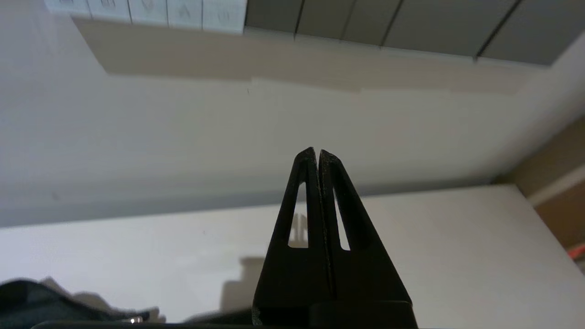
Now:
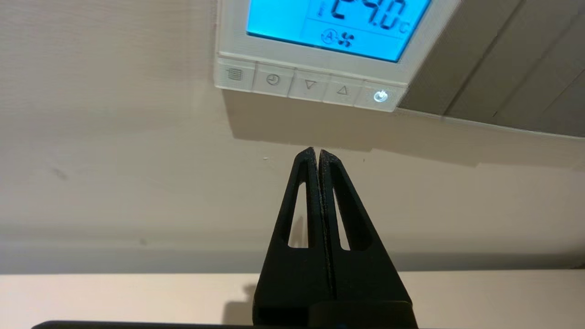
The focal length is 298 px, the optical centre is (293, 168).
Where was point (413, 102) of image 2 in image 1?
[257, 17]
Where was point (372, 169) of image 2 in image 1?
[260, 99]
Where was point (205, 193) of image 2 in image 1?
[100, 136]
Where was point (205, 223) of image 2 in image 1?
[113, 170]
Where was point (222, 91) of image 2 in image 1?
[71, 19]
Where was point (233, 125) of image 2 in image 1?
[100, 58]
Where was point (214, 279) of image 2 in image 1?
[131, 223]
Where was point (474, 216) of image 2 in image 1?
[376, 144]
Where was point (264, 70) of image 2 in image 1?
out of view
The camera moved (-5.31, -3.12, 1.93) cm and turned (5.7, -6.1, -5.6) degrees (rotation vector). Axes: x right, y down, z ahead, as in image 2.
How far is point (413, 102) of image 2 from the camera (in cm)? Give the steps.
Match in image 1: (257, 17)
Lens distortion: small
Corrected for the turn = (257, 17) rotated by (-5.7, 6.1, 5.6) degrees = (302, 52)
Disparity in x = 302 - 413 = -111 px
Pixels from centre = 302 - 293 = 9 px
Depth = (focal length × move right - pixels from centre × move ahead) / disparity = (298 × (-5.31) - 9 × 1.93) / (-111) = (-1582.38 - 17.37) / (-111) = -1599.75 / (-111) = 14.4 cm
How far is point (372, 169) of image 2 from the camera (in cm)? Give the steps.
Match in image 1: (260, 99)
Lens distortion: small
Corrected for the turn = (260, 99) rotated by (-5.7, 6.1, 5.6) degrees = (297, 129)
Disparity in x = 297 - 372 = -75 px
Pixels from centre = 297 - 293 = 4 px
Depth = (focal length × move right - pixels from centre × move ahead) / disparity = (298 × (-5.31) - 4 × 1.93) / (-75) = (-1582.38 - 7.72) / (-75) = -1590.1 / (-75) = 21.2 cm
